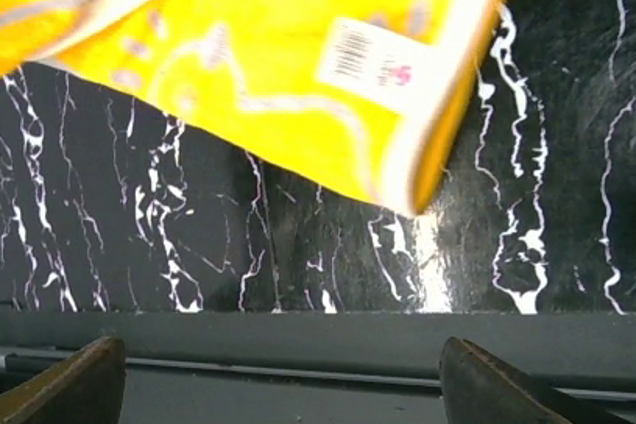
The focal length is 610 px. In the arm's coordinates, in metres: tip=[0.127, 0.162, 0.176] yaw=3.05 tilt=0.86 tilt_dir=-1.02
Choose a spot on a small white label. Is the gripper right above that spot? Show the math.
Small white label: at (373, 63)
Spot straight below the gripper: (490, 253)
Offset right in the image ≈ -0.052 m
Offset up in the image ≈ 0.087 m
Image right, in the arm's axes = (cos(yaw), sin(yaw)) = (cos(3.05), sin(3.05)) = (-0.996, 0.091)
Image up, in the arm's axes = (-sin(yaw), cos(yaw)) = (-0.091, -0.996)
Move = offset right * image right + offset up * image up = -0.052 * (-0.996, 0.091) + 0.087 * (-0.091, -0.996) = (0.044, -0.091) m
Target = tip + move = (0.127, 0.162) + (0.044, -0.091) = (0.171, 0.071) m
Length of the move = sqrt(0.044^2 + (-0.091)^2) = 0.101 m
Lined up (within 0.02 m)? 0.101 >= 0.02, so no
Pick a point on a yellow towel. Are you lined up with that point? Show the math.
Yellow towel: at (321, 35)
Spot straight below the gripper: (490, 253)
Offset right in the image ≈ -0.081 m
Offset up in the image ≈ 0.102 m
Image right, in the arm's axes = (cos(yaw), sin(yaw)) = (cos(3.05), sin(3.05)) = (-0.996, 0.091)
Image up, in the arm's axes = (-sin(yaw), cos(yaw)) = (-0.091, -0.996)
Move = offset right * image right + offset up * image up = -0.081 * (-0.996, 0.091) + 0.102 * (-0.091, -0.996) = (0.071, -0.109) m
Target = tip + move = (0.127, 0.162) + (0.071, -0.109) = (0.198, 0.053) m
Length of the move = sqrt(0.071^2 + (-0.109)^2) = 0.130 m
Lined up (within 0.02 m)? 0.130 >= 0.02, so no
